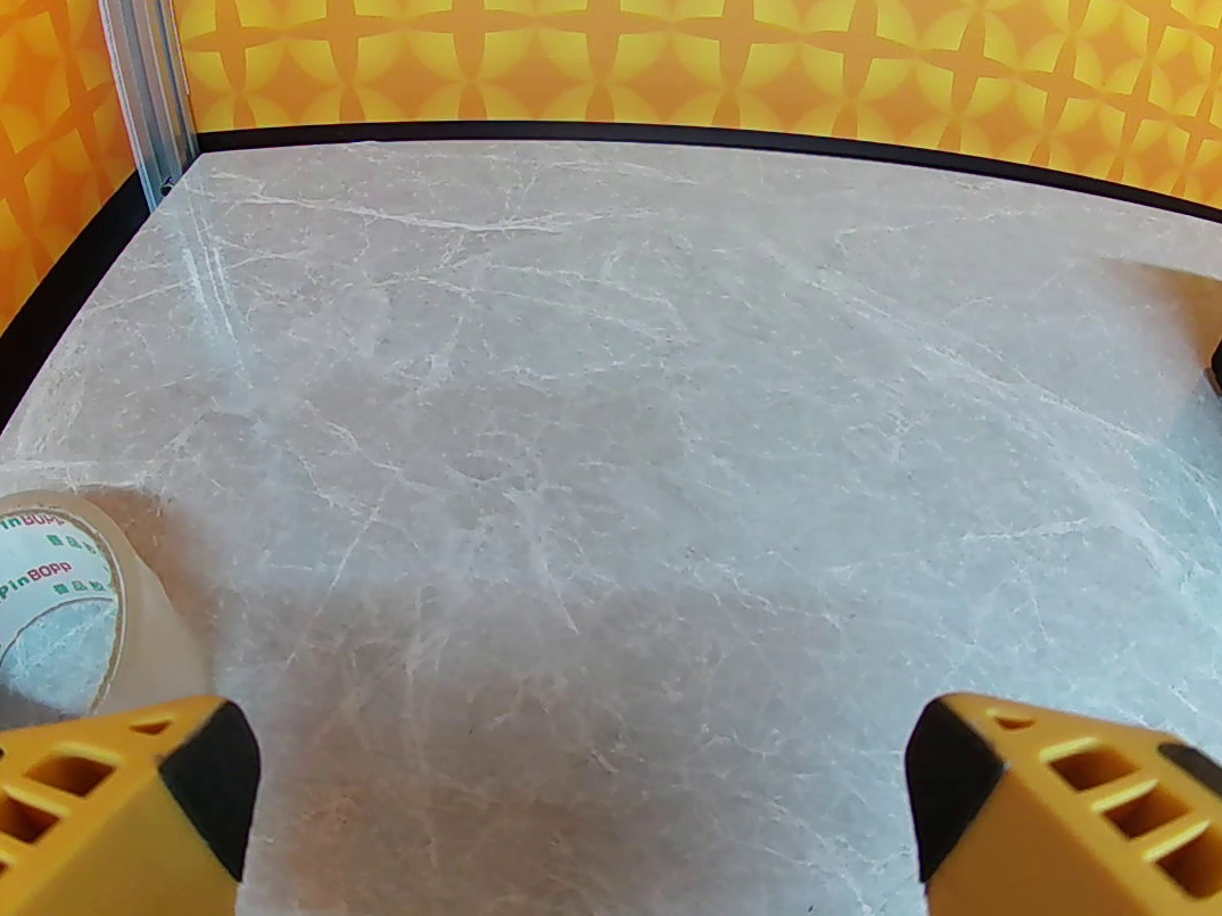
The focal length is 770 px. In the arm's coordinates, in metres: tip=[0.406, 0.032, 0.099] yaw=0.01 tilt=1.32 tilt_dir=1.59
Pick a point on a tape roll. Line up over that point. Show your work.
Tape roll: at (9, 616)
Going straight down, the gripper lands at: (535, 850)
Gap right in the picture ≈ -0.162 m
Gap up in the picture ≈ 0.047 m
Picture right, in the arm's axes = (cos(yaw), sin(yaw)) = (cos(0.01), sin(0.01)) = (1.000, 0.010)
Picture up, in the arm's axes = (-sin(yaw), cos(yaw)) = (-0.010, 1.000)
Move = gap right × picture right + gap up × picture up = -0.162 × (1.000, 0.010) + 0.047 × (-0.010, 1.000) = (-0.162, 0.045) m
New position = tip + move = (0.406, 0.032) + (-0.162, 0.045) = (0.244, 0.077) m
Length of the move = √((-0.162)² + 0.045²) = 0.168 m
Lined up before the move (within 0.02 m)? 0.168 ≥ 0.02, so no
